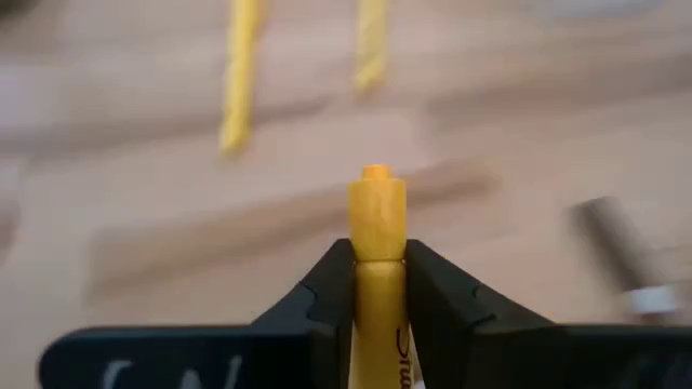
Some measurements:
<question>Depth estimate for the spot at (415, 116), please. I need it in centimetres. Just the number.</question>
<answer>19.7</answer>
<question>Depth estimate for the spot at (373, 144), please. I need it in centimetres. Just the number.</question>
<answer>18.8</answer>
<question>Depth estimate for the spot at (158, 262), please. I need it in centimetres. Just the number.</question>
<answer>15.7</answer>
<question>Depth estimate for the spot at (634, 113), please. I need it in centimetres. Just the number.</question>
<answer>21.0</answer>
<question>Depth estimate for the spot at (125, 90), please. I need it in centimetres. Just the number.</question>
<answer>18.8</answer>
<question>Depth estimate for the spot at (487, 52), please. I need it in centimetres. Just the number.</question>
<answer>21.9</answer>
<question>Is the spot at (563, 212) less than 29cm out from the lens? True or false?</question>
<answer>true</answer>
